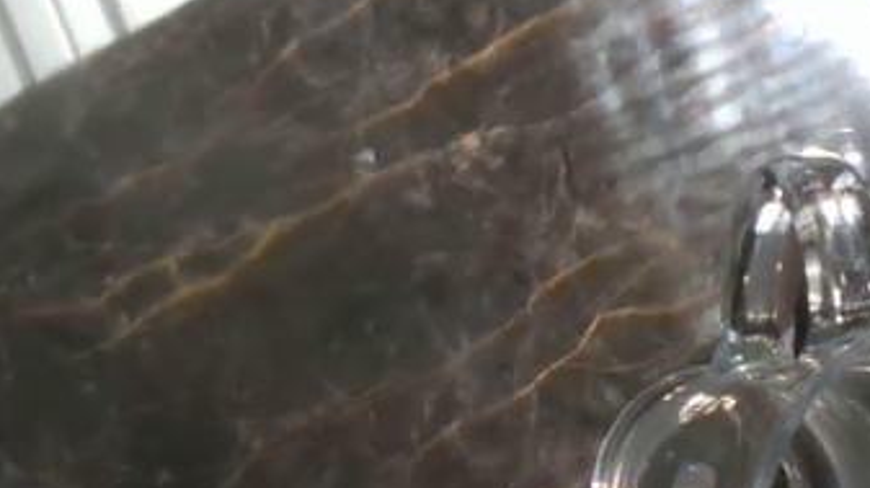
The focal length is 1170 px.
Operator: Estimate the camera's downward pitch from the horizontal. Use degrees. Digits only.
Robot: 69
